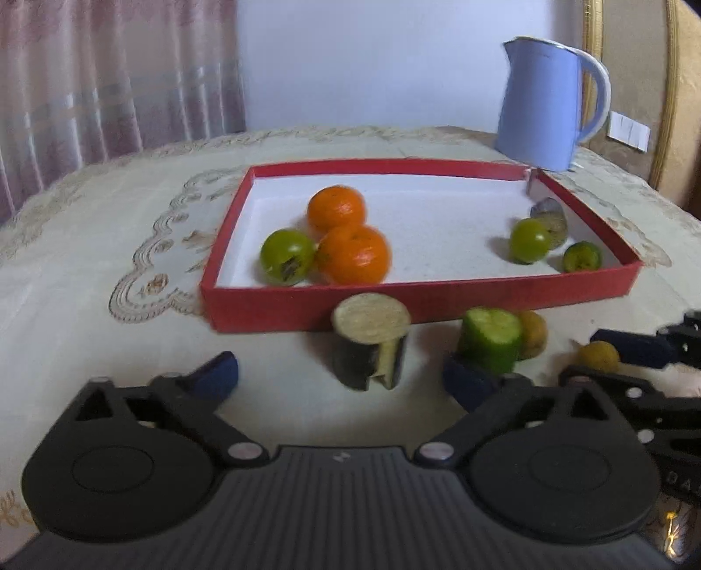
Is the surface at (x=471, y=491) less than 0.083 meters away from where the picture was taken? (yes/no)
Yes.
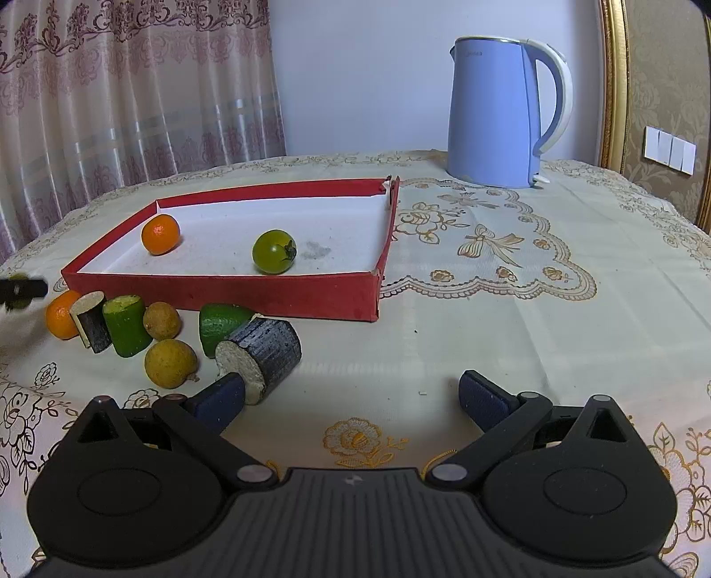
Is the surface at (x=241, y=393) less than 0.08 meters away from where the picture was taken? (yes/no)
No.
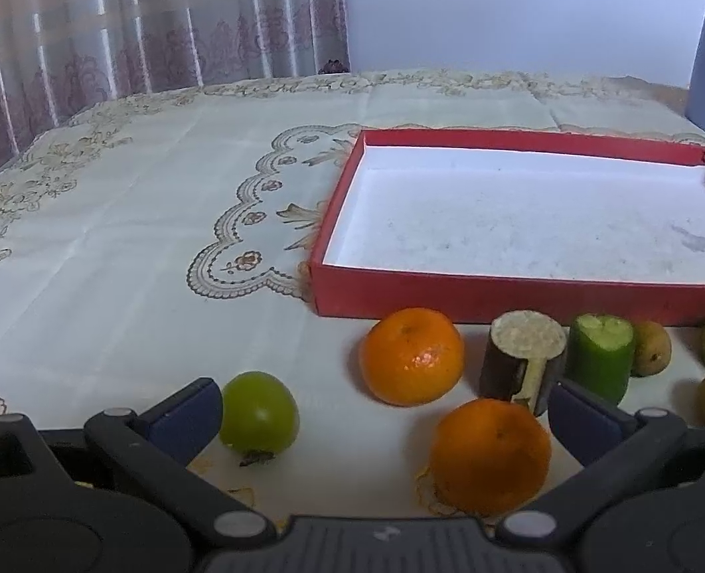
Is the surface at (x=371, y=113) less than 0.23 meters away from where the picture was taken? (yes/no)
No.
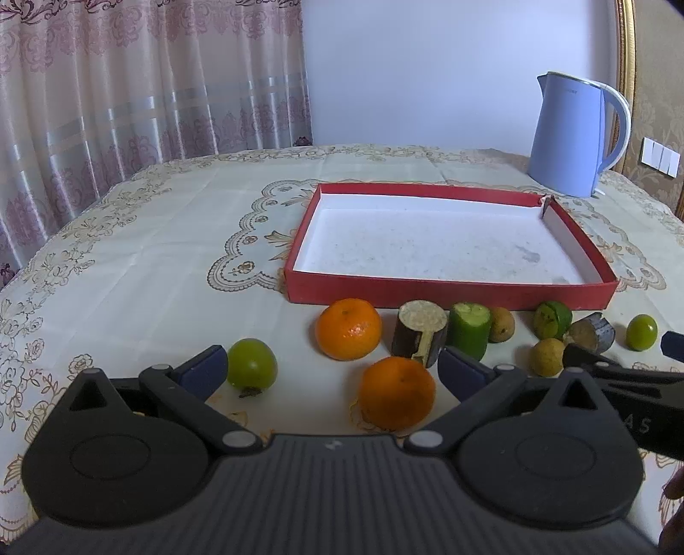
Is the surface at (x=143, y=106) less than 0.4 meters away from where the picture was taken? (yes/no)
No.
